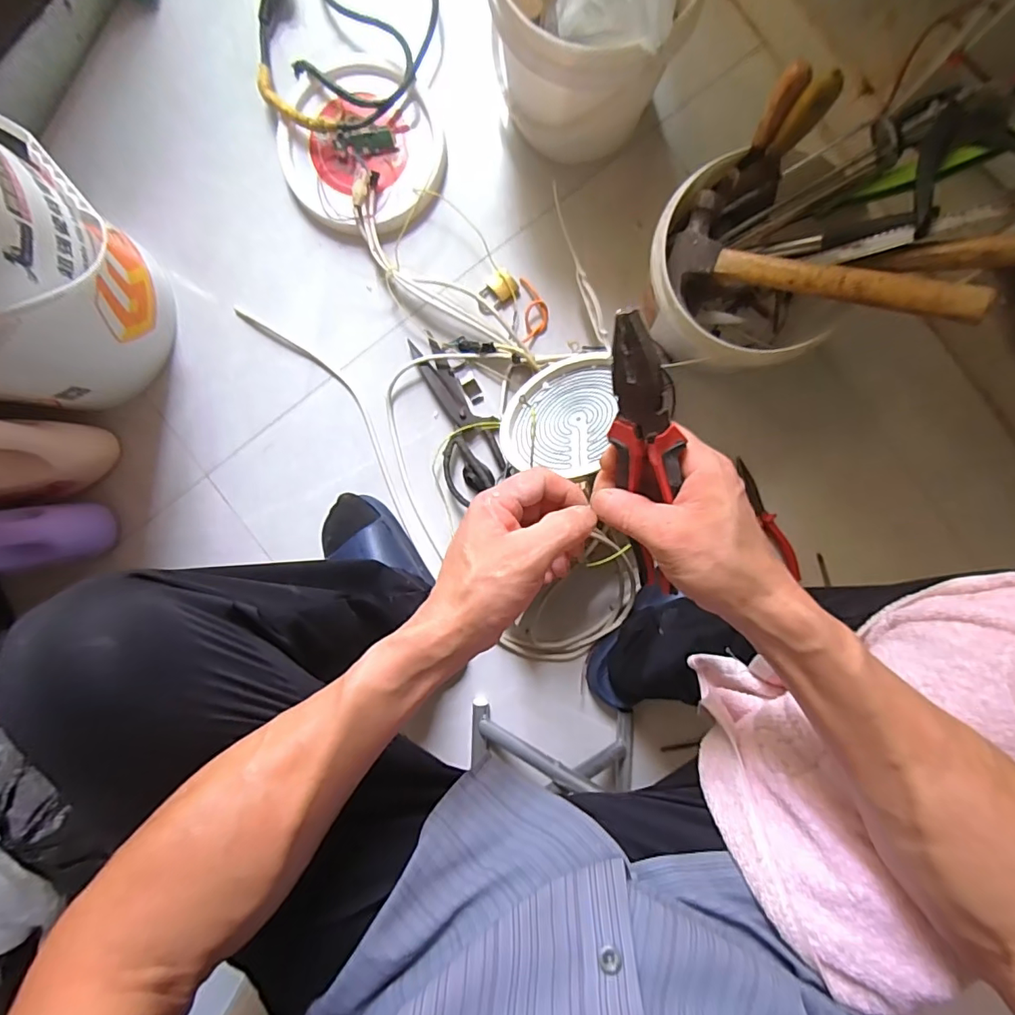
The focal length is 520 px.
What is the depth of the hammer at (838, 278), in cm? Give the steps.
Edge pixels: (688, 222), (1014, 253)
Physical span across the line of sight ~ 34.4 cm
Span in pixels = sqrt((1014 - 688)**2 + (253 - 222)**2) = 327 px
Distance = focal length * physical span / span in pixels = 520 * 34.4 / 327 = 54.7 cm
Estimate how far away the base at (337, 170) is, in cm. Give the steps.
Edge pixels: (356, 57), (356, 236)
Physical span across the line of sight ~ 24.6 cm
Span in pixels = 236 - 57 = 179 px
Distance = focal length * physical span / span in pixels = 520 * 24.6 / 179 = 71.5 cm
